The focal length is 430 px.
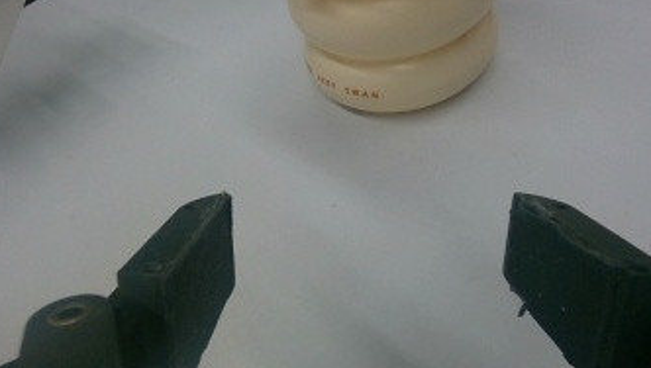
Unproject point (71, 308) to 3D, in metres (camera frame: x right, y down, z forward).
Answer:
(-0.039, 0.019, 0.065)

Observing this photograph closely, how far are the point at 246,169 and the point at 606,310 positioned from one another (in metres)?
0.176

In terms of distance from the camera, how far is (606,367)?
6.9 centimetres

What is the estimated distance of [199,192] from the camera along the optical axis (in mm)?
215

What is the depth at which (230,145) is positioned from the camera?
0.761 ft

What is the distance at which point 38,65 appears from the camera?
34.5 centimetres

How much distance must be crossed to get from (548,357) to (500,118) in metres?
0.111

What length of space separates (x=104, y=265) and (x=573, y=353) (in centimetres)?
19.4

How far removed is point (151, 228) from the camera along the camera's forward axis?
0.681ft

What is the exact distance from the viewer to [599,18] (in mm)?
230

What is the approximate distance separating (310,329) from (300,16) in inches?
5.34

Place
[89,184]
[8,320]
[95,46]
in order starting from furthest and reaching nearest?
[95,46] > [89,184] > [8,320]

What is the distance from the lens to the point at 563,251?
0.079 m

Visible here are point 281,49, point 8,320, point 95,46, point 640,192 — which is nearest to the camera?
point 640,192

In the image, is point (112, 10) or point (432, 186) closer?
point (432, 186)

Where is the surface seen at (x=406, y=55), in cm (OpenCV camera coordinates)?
(3.5, -5.5, 18.5)

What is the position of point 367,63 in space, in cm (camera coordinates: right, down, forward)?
(1.9, -5.4, 19.3)

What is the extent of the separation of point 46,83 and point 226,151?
0.634 ft

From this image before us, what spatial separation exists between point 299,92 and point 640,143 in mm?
167

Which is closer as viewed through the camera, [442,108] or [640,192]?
[640,192]

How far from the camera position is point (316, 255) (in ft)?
0.580

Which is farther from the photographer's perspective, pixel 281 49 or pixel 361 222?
pixel 281 49

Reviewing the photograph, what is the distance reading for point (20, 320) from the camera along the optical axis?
0.191 m
